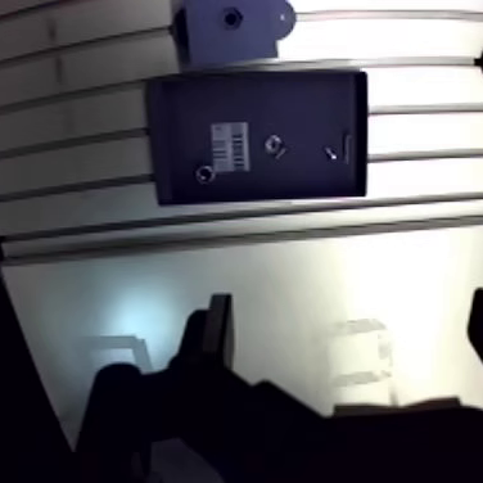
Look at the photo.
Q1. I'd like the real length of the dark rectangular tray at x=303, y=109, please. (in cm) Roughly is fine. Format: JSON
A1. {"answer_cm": 21}

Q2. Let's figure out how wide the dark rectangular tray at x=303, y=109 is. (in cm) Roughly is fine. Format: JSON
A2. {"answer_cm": 13}

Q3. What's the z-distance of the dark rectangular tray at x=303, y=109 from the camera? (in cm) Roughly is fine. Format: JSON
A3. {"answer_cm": 47}

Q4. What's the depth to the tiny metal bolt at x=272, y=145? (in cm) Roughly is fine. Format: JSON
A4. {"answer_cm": 49}

